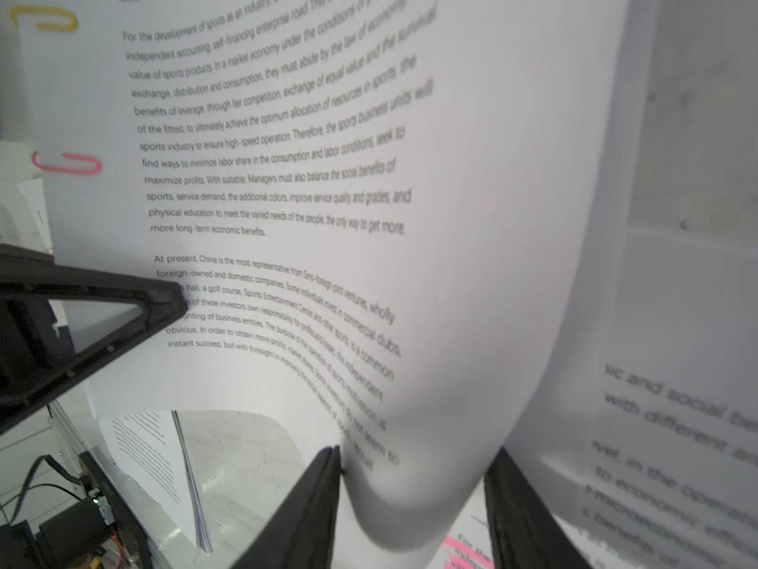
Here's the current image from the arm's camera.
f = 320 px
Q: Which half of the photo should I crop off to keep the yellow paperclip at pixel (x=60, y=28), left or right?
1) left
2) right
A: 2)
Q: Turn the image a quarter turn anticlockwise: which of the pink paperclip at pixel (x=73, y=157) or the yellow paperclip at pixel (x=60, y=28) is then nearer the right-hand edge?
1) the yellow paperclip
2) the pink paperclip
A: 2)
Q: If this photo were cropped to just its left half, would most of the pink paperclip at pixel (x=73, y=157) survive the crop?
1) no
2) yes
A: 2)
